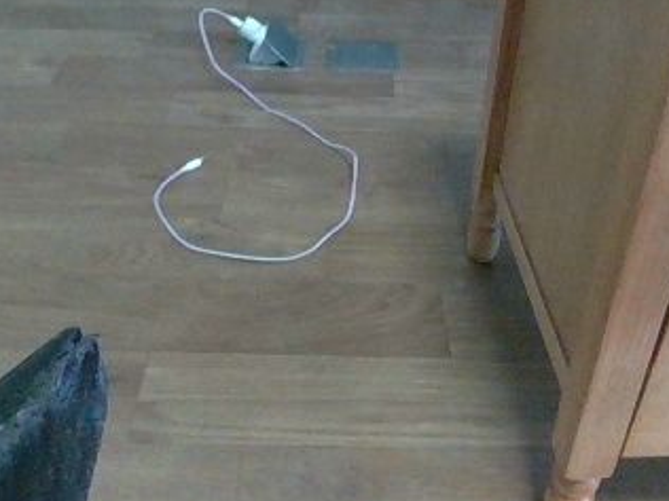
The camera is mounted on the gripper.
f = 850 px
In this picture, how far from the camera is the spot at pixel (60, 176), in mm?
1158 millimeters.
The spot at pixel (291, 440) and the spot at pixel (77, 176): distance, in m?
0.553 meters.
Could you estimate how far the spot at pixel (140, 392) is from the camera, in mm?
844 millimeters.
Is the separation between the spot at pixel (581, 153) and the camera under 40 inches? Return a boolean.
True
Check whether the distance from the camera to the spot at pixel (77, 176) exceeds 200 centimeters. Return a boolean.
False
